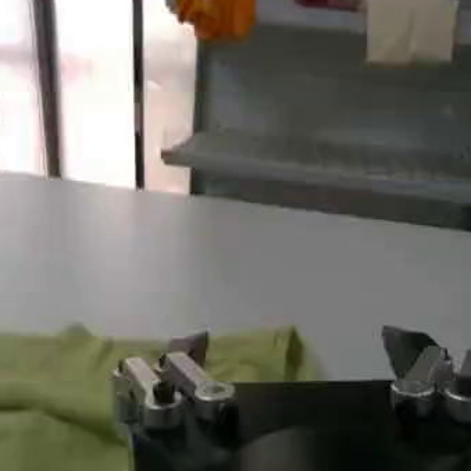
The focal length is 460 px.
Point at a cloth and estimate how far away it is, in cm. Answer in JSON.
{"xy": [411, 13], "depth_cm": 101.3}
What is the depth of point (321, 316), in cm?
38.0
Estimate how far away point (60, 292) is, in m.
0.372
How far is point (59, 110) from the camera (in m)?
1.828
